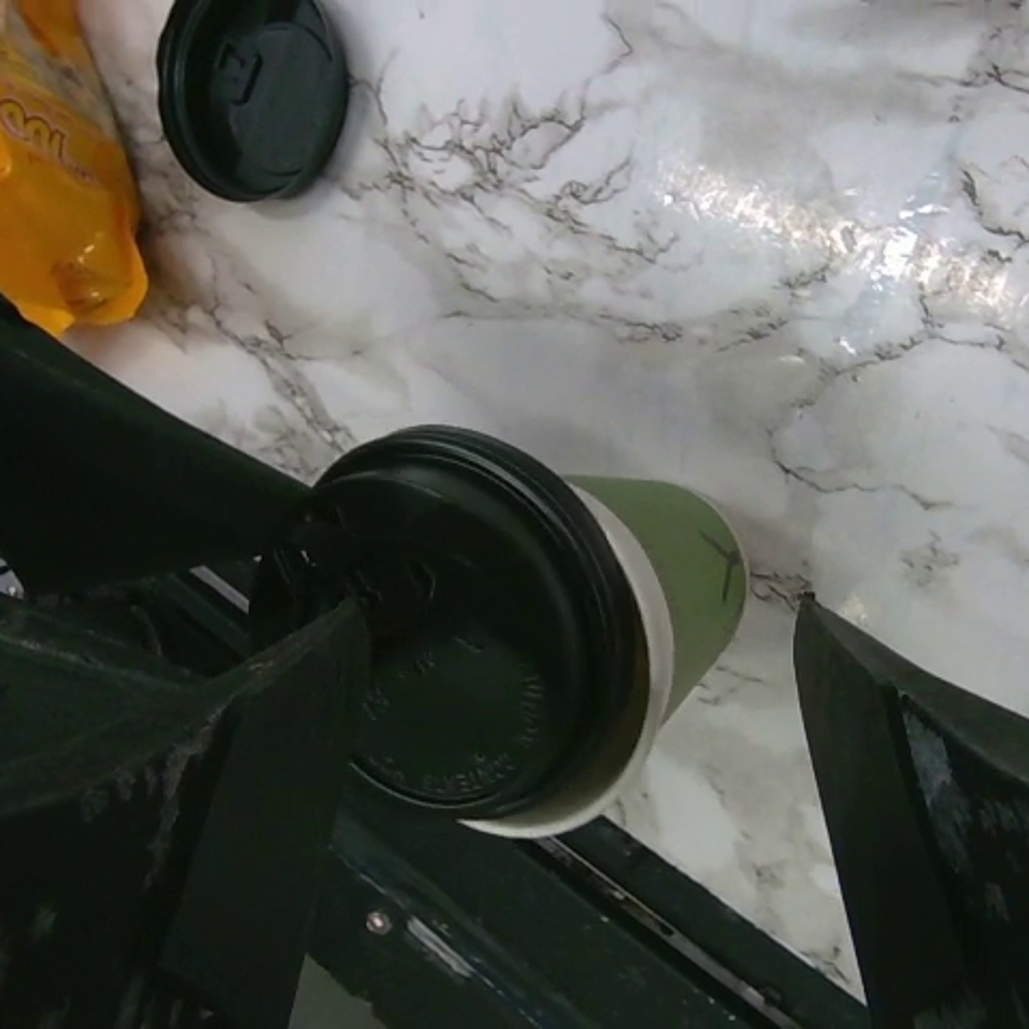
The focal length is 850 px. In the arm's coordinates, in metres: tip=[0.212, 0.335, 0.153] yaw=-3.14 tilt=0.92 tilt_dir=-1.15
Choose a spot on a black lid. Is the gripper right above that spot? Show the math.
Black lid: pixel (251, 69)
Spot straight below the gripper: (635, 610)
Error right in the picture ≈ -0.223 m
Error up in the picture ≈ 0.194 m
Picture right, in the arm's axes = (cos(yaw), sin(yaw)) = (cos(-3.14), sin(-3.14)) = (-1.000, -0.002)
Picture up, in the arm's axes = (-sin(yaw), cos(yaw)) = (0.002, -1.000)
Move = error right · picture right + error up · picture up = -0.223 · (-1.000, -0.002) + 0.194 · (0.002, -1.000) = (0.223, -0.194) m
New position = tip + move = (0.212, 0.335) + (0.223, -0.194) = (0.435, 0.141) m
Distance to move = √(0.223² + (-0.194)²) = 0.296 m
Lined up (within 0.02 m)? 0.296 ≥ 0.02, so no
